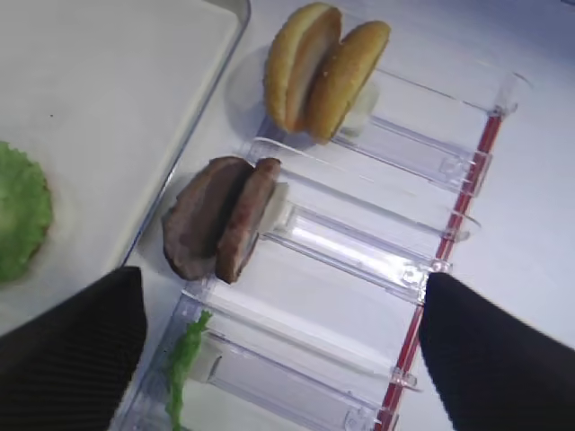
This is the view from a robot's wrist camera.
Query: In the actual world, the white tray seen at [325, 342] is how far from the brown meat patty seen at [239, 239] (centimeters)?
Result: 13.0 centimetres
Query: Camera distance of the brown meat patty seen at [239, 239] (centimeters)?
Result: 26.2 centimetres
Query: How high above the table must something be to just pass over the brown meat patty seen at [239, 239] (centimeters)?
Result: 9.5 centimetres
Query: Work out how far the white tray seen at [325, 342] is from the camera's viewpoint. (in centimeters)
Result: 34.0 centimetres
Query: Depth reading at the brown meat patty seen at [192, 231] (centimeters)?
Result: 27.3 centimetres
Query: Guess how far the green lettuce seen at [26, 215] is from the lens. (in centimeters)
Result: 34.4 centimetres
